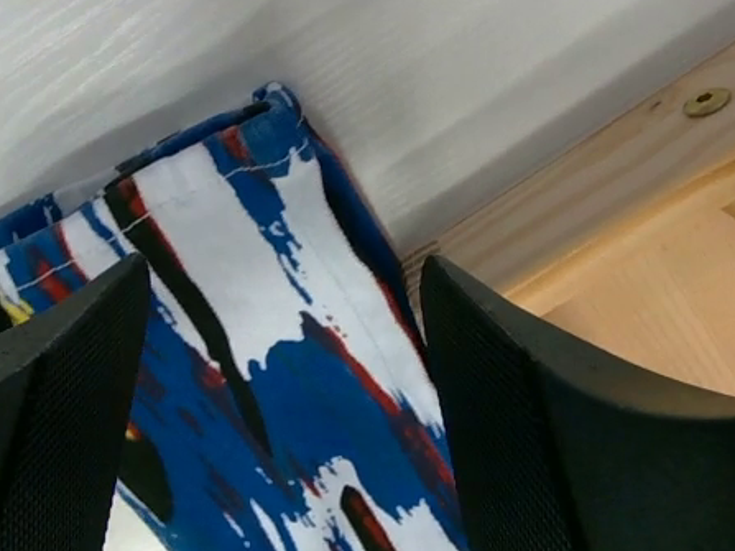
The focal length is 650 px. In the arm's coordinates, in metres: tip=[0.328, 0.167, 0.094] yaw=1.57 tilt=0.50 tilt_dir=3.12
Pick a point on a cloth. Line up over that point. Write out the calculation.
Cloth: pixel (286, 459)
Where the gripper would land: (282, 193)
Error right in the picture ~ 0.000 m
Error up in the picture ~ -0.117 m
Picture right, in the arm's axes = (cos(yaw), sin(yaw)) = (cos(1.57), sin(1.57)) = (0.001, 1.000)
Picture up, in the arm's axes = (-sin(yaw), cos(yaw)) = (-1.000, 0.001)
Move = error right * picture right + error up * picture up = 0.000 * (0.001, 1.000) + (-0.117) * (-1.000, 0.001) = (0.117, 0.000) m
New position = tip + move = (0.328, 0.167) + (0.117, 0.000) = (0.445, 0.167) m
Distance to move = sqrt(0.117**2 + 0.000**2) = 0.117 m
Lined up to begin with (within 0.02 m)? 0.117 >= 0.02, so no
